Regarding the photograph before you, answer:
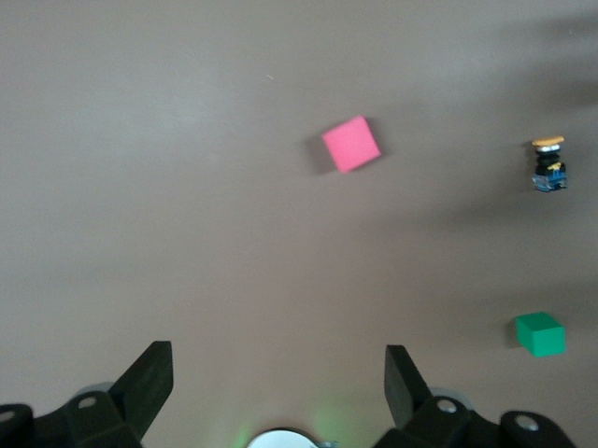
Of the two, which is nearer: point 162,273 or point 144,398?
point 144,398

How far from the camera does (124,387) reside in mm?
115

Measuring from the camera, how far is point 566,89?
532 millimetres

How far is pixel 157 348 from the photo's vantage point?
5.66 inches

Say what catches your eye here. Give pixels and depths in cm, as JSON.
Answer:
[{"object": "distant button", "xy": [548, 164], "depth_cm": 53.0}]

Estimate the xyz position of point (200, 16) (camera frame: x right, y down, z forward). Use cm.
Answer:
(-14.5, -30.3, 51.4)

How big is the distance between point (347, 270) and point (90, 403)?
52.6cm

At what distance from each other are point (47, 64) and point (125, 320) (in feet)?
1.404

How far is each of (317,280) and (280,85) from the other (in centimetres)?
31.8

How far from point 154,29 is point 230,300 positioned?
1.433 ft

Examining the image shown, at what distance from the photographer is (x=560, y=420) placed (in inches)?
26.96

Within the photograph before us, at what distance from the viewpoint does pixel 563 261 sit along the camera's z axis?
0.602 metres

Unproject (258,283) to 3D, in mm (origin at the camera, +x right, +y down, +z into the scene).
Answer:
(-75, 95, 621)

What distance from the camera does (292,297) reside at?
2.055 ft

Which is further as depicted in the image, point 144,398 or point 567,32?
point 567,32

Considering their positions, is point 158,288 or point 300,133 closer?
point 300,133

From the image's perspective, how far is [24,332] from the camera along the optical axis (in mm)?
653

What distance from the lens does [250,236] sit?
599 mm
